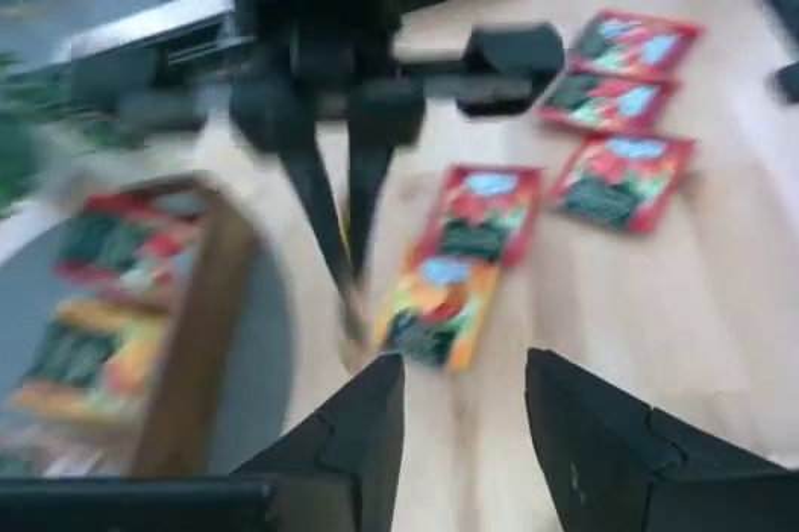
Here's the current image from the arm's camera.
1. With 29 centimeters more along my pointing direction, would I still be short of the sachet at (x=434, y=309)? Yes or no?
No
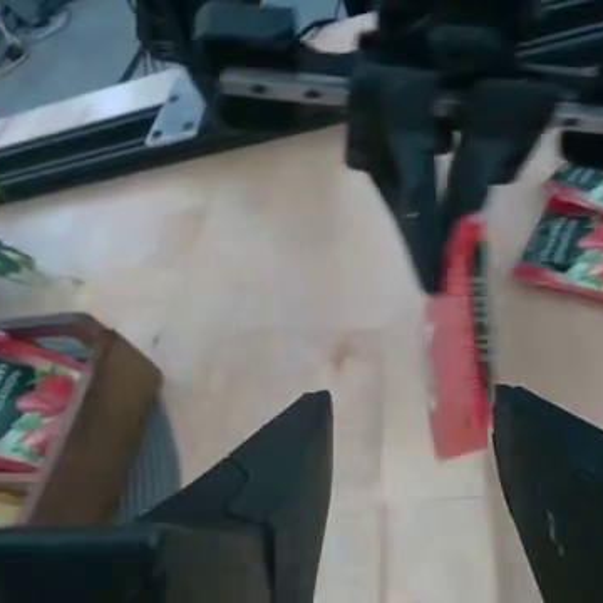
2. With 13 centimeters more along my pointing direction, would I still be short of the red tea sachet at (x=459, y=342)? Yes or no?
No
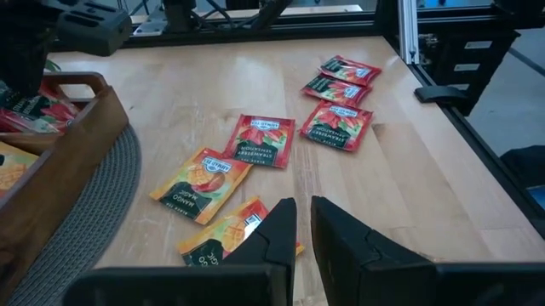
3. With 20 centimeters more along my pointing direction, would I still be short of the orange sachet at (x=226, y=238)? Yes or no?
No
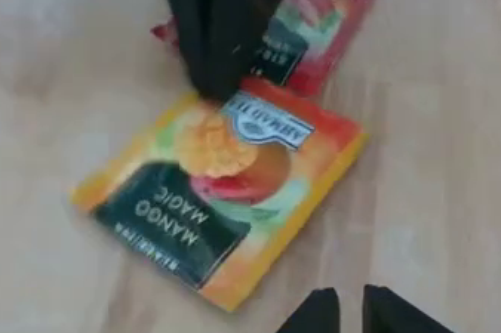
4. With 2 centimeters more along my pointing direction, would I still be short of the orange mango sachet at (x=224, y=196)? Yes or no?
Yes
